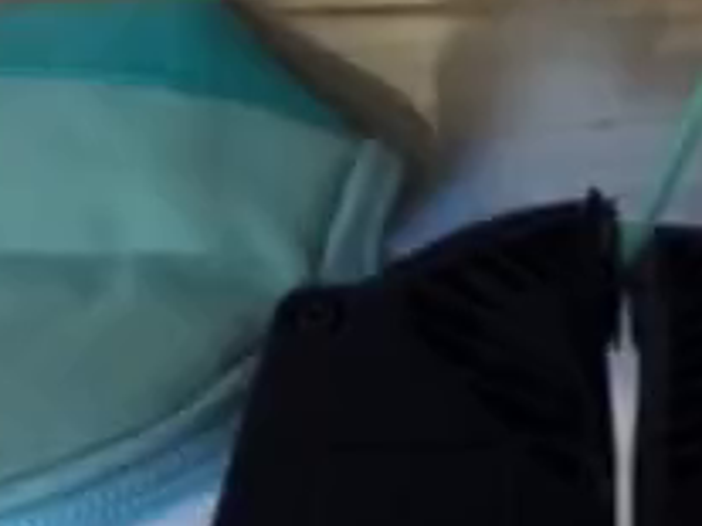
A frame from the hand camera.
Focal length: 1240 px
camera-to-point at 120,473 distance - 0.199 metres.
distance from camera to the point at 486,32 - 0.207 metres.
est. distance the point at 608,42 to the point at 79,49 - 0.090 metres.
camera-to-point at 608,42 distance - 0.203 metres.
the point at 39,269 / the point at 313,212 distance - 0.043 metres.
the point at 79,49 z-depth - 0.223 metres.
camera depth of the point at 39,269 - 0.211 metres.
